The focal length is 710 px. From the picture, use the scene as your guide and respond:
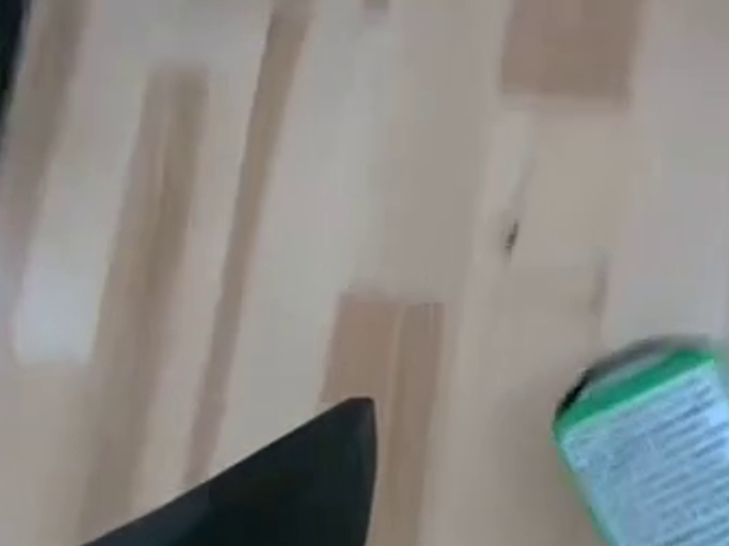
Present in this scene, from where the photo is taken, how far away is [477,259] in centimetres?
23.3

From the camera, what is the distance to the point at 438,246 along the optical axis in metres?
0.24

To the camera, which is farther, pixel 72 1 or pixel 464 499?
pixel 72 1

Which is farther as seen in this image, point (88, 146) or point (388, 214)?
point (88, 146)

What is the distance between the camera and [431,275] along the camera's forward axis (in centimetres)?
23.7

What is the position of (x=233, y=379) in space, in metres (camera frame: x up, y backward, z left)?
(-0.036, -0.249, 0.043)

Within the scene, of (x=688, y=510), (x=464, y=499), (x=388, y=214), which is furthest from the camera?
(x=388, y=214)

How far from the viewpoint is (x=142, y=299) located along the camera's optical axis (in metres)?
0.27

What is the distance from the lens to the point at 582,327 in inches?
8.61

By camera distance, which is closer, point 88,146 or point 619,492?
point 619,492

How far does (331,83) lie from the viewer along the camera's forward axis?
261 mm

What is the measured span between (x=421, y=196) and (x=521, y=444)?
0.294 ft

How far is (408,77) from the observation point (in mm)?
253

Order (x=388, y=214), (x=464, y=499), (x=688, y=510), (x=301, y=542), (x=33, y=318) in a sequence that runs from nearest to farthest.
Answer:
(x=301, y=542), (x=688, y=510), (x=464, y=499), (x=388, y=214), (x=33, y=318)

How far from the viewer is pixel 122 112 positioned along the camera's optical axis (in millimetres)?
282

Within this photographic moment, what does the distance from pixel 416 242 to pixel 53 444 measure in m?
0.14

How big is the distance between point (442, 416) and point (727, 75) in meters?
0.15

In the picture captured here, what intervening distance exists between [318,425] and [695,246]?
16.6cm

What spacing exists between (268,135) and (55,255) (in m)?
0.09

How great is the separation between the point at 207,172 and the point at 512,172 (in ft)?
0.36

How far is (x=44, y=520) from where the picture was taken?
25.8cm

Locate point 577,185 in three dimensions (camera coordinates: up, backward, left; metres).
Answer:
(0.029, -0.228, -0.071)

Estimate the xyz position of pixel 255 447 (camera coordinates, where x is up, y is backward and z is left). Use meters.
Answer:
(-0.058, -0.242, 0.035)
